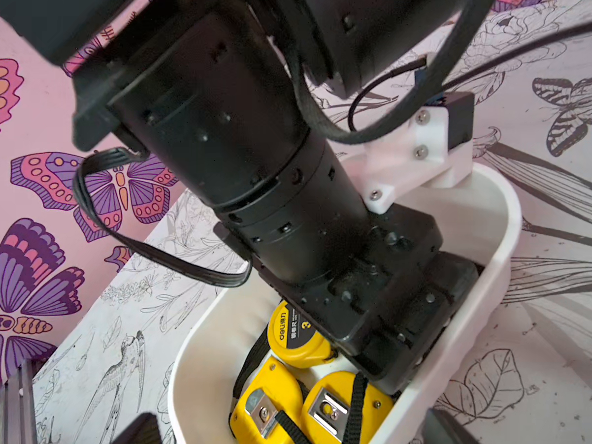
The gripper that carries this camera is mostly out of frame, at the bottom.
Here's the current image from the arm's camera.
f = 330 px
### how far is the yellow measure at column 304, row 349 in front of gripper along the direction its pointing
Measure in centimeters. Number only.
12.3

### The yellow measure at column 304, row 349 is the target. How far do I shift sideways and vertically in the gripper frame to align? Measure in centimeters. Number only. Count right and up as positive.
0.8, -8.7

